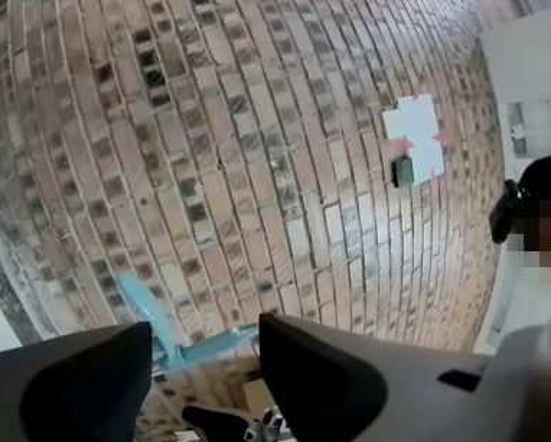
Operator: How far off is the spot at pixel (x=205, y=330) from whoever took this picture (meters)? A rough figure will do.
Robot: Maybe 0.59 m.
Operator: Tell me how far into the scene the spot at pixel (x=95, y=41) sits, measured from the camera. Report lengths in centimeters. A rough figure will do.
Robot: About 33 cm.
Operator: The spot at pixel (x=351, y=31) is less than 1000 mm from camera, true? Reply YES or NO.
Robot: YES.
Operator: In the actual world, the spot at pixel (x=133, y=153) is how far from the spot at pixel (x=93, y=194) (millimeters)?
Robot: That's roughly 147 mm.
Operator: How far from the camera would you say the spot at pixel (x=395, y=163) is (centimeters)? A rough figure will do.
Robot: Approximately 70 cm.
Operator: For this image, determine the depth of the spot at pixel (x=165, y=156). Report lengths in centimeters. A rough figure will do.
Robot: Close to 46 cm.
